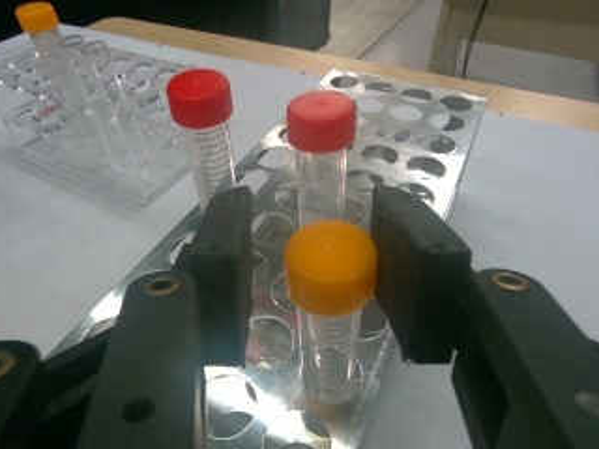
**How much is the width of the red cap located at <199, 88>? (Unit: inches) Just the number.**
0.8

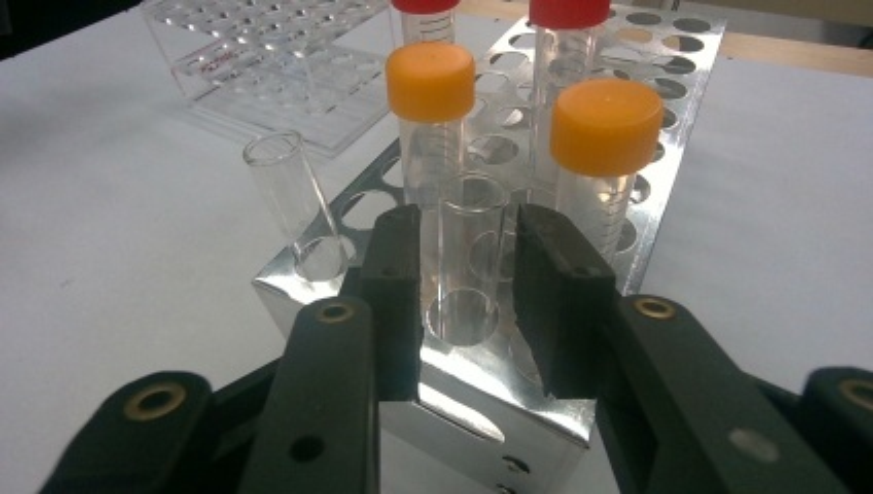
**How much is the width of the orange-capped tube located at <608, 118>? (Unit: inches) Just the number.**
0.7

